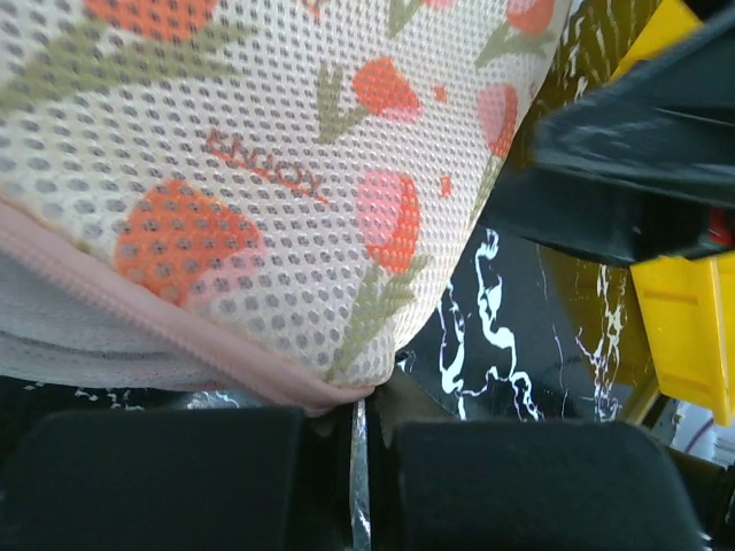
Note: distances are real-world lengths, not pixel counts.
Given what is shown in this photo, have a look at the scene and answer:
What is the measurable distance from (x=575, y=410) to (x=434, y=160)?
0.933ft

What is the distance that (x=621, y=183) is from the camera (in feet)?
0.412

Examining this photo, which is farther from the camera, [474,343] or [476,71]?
[474,343]

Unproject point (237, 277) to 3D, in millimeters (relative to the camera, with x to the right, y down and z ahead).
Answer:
(-25, 0, 86)

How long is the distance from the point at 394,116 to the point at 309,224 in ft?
0.155

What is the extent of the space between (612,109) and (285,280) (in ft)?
0.342

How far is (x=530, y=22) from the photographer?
6.46 inches

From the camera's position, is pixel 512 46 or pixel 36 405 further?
pixel 512 46

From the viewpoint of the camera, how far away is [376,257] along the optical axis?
0.346 feet

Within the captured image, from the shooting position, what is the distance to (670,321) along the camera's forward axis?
14.77 inches

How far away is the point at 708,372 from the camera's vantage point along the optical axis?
0.386 meters

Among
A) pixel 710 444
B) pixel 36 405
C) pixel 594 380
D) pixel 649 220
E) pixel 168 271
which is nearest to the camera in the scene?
pixel 168 271

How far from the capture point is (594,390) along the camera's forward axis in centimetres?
35.8

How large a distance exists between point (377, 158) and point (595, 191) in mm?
130

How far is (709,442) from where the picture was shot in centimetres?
60.7

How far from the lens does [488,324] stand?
0.246m

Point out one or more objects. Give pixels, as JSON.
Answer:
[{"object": "printed mesh", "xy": [264, 172]}]

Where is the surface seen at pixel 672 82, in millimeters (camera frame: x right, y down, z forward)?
(86, -56, 126)
